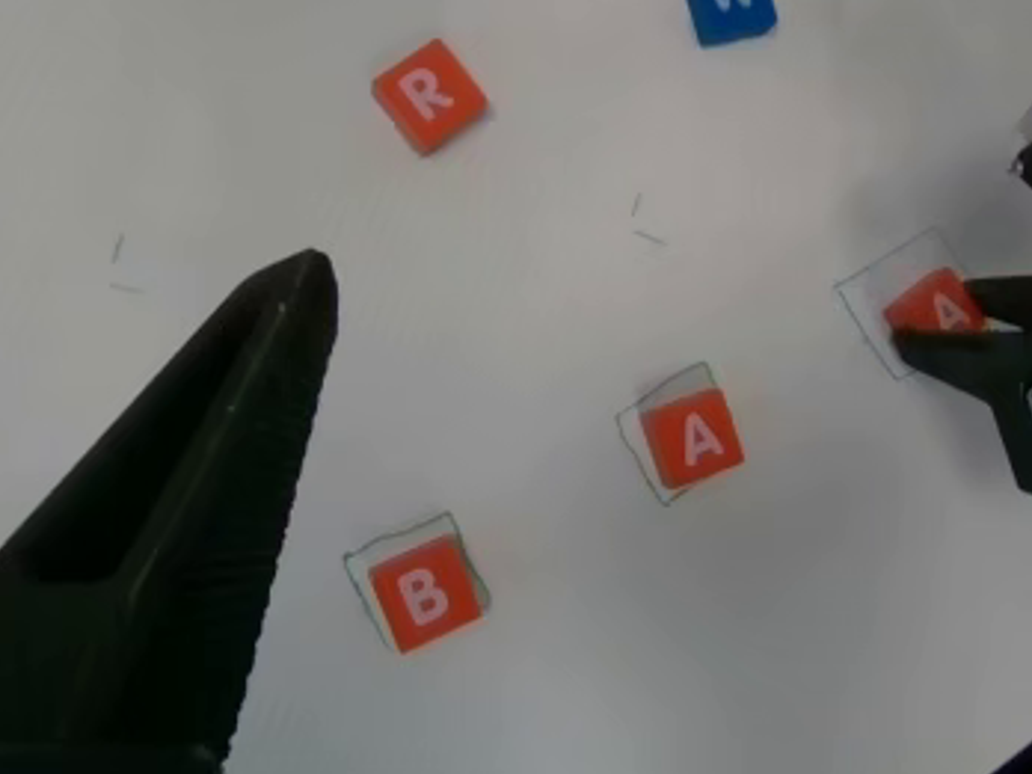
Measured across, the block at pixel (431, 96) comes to 3.1 centimetres.
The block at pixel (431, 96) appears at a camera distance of 33.9 centimetres.
